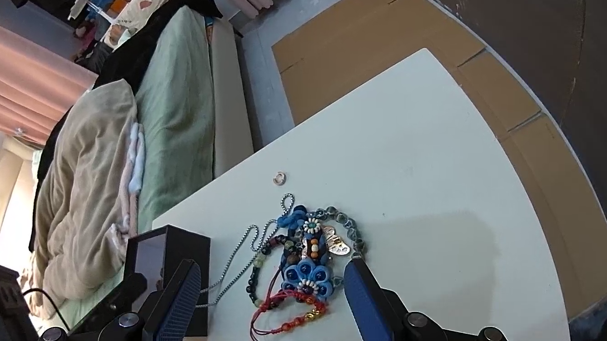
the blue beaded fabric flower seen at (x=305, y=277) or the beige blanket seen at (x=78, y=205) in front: the blue beaded fabric flower
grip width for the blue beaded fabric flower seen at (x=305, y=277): 2.5 centimetres
